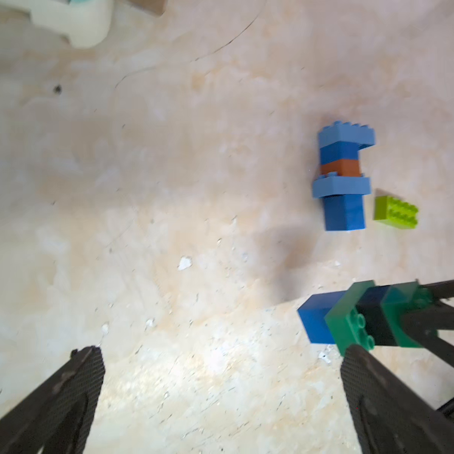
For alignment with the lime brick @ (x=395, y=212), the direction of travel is right.
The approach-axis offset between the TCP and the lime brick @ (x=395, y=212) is 244 mm.
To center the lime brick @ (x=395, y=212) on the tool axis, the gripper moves 236 mm right and 59 mm down.
